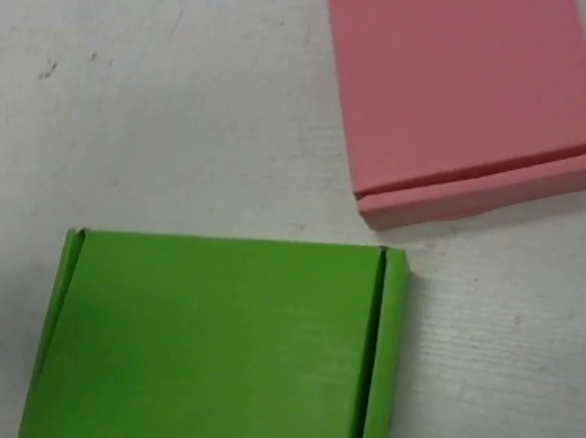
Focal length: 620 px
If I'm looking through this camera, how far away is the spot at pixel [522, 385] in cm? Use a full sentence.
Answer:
In camera coordinates, the spot at pixel [522, 385] has a depth of 18.4 centimetres.
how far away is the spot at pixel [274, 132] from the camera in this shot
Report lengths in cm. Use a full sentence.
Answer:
From where the picture was taken, the spot at pixel [274, 132] is about 24.5 centimetres away.
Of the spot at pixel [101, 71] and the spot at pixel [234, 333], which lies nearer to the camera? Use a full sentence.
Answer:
Comparing the spot at pixel [101, 71] and the spot at pixel [234, 333], the smaller distance from the camera belongs to the spot at pixel [234, 333].
